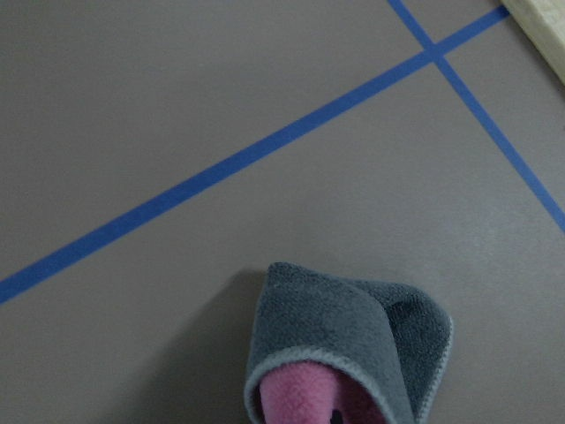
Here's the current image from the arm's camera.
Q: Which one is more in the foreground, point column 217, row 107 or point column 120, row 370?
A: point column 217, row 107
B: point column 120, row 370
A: B
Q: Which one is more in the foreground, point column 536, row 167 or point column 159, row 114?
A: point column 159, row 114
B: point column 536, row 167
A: A
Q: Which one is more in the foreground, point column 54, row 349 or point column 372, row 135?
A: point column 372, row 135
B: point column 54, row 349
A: B
